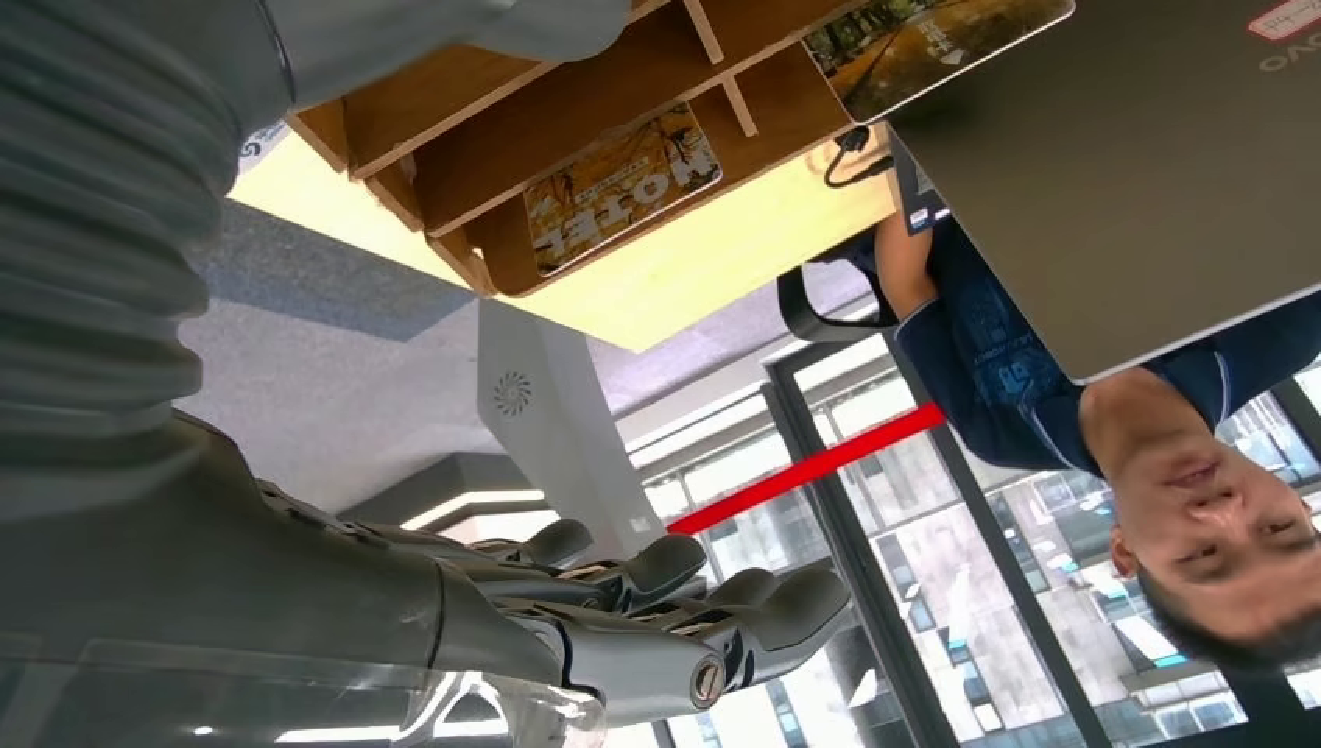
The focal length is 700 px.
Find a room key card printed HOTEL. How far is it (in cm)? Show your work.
Location: (648, 167)
Endpoints: (531, 233), (704, 136)
Size in pixels = √((704 - 531)² + (233 - 136)²) = 198 px
Actual size ≈ 5.4 cm
Distance from the camera = focal length × actual size / size in pixels = 700 × 5.4 / 198 = 19.1 cm
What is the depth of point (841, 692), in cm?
339.8
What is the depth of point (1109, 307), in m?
0.32
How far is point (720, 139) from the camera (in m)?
0.22
